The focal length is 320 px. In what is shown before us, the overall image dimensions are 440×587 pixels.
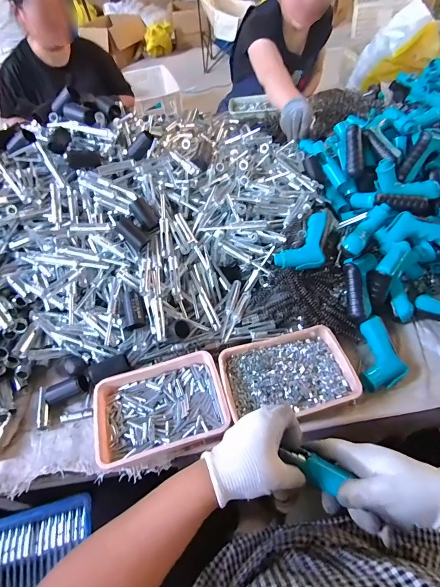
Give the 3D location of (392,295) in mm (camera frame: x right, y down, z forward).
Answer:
(319, 4, 600)

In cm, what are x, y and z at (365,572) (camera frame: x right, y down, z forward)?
(13.7, 26.3, 30.6)

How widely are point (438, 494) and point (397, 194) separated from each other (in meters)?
0.538

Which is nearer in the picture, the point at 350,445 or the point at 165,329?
the point at 350,445

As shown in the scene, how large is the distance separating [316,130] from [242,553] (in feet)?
3.556

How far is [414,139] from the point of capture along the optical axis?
0.709m

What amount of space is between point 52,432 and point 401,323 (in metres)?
0.633

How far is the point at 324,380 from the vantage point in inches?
20.56

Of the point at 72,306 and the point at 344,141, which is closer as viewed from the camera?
the point at 72,306

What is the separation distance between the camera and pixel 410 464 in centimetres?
35.5

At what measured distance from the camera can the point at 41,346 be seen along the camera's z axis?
1.975ft

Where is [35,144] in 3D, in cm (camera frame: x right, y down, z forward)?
(-39.4, -31.7, 69.2)

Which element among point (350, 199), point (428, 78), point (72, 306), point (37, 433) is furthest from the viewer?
point (428, 78)

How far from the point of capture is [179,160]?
0.681 meters

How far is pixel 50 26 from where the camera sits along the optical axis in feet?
4.012

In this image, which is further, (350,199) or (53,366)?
(350,199)

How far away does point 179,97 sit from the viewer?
2318 millimetres

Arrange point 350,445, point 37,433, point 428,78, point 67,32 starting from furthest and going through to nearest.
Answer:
point 67,32
point 428,78
point 37,433
point 350,445

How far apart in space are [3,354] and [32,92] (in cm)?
130.3

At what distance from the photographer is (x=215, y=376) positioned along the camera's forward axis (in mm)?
528

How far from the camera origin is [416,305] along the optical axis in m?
0.603

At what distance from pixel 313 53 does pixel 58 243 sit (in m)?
1.263

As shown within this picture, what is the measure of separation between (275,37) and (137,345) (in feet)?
3.999
